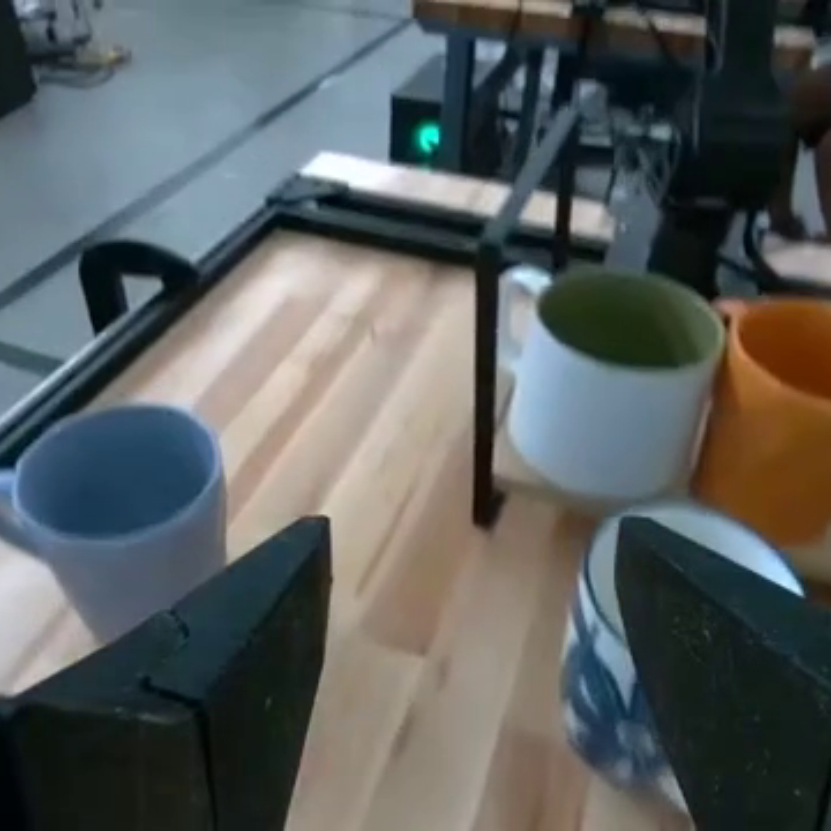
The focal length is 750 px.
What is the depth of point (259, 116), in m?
3.48
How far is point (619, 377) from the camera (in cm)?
33.8
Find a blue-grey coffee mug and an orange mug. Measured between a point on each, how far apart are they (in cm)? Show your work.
Blue-grey coffee mug: pixel (105, 504), depth ~ 36.3 cm
Orange mug: pixel (829, 377), depth ~ 37.6 cm
Difference in the image plane ~ 36.6 cm
Depth difference = 37.6 - 36.3 = 1.3 cm
Total distance = sqrt(difference in the image plane**2 + depth difference**2) = sqrt(36.6**2 + 1.3**2) = 36.6 cm
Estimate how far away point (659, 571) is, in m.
0.09
